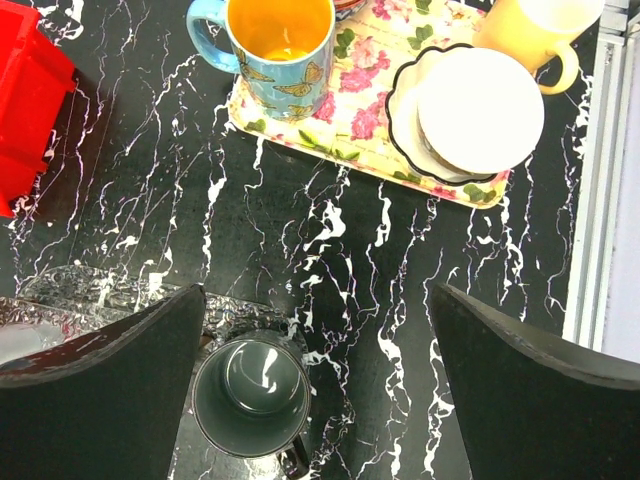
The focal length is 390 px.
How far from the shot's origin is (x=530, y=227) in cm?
41.6

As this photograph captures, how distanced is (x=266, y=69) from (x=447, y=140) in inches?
6.44

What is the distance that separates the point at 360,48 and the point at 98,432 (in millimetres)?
434

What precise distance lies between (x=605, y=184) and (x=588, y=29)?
0.595 feet

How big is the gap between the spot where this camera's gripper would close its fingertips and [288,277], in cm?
25.2

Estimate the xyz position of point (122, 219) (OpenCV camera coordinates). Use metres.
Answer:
(-0.205, -0.025, 0.396)

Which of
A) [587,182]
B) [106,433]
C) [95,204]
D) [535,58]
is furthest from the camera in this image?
[587,182]

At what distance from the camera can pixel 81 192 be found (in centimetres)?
39.7

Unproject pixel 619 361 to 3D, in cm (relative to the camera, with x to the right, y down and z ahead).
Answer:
(5.8, 2.3, 7.7)

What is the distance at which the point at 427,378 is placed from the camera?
39.5 centimetres

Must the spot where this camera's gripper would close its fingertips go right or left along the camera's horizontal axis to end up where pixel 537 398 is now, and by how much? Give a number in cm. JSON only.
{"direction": "right", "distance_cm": 4.4}

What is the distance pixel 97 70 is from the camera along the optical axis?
0.41 m

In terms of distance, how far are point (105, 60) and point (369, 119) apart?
0.29 metres

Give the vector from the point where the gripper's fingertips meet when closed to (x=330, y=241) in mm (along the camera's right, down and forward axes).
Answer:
(8, -22, 255)

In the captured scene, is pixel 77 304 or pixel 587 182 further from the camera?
pixel 587 182

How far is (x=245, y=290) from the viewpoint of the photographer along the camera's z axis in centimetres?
39.5

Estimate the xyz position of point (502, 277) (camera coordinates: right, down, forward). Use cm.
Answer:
(18.7, 3.5, 40.9)

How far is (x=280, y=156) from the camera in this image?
16.19 inches

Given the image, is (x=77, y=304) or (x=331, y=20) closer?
(x=331, y=20)

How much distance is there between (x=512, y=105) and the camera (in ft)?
1.14

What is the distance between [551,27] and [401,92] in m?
0.13

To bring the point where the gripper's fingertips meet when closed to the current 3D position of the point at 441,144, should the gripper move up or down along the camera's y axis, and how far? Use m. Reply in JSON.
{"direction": "up", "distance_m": 0.106}

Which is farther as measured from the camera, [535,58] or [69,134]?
[69,134]

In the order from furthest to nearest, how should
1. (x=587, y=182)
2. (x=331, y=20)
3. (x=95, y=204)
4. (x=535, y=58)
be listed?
(x=587, y=182)
(x=95, y=204)
(x=535, y=58)
(x=331, y=20)

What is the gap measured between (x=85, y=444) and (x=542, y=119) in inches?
15.46

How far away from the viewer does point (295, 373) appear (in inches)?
14.80

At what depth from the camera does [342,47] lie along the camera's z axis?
1.384 feet
